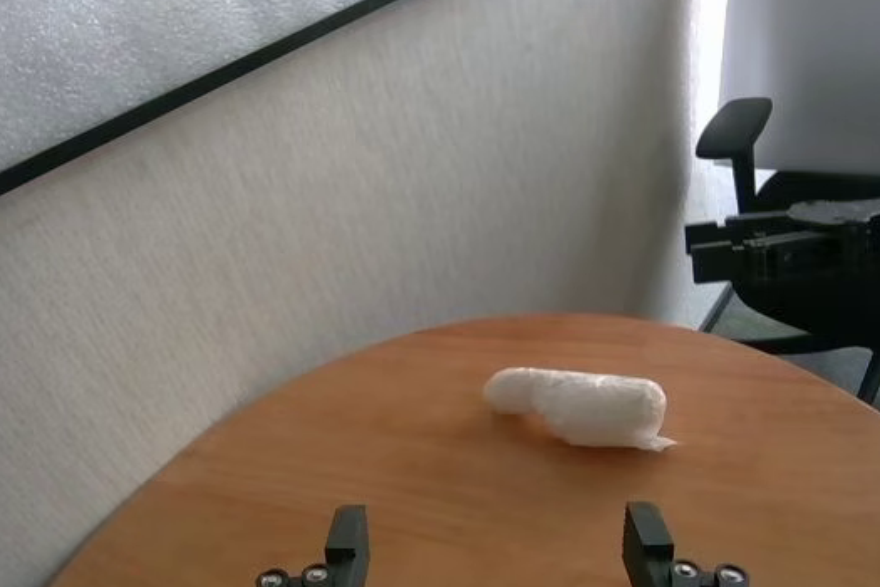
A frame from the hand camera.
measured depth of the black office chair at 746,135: 110 centimetres
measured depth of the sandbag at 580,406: 42 centimetres
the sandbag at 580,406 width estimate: 5 centimetres
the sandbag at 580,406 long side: 13 centimetres
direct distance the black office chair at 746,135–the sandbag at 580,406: 89 centimetres
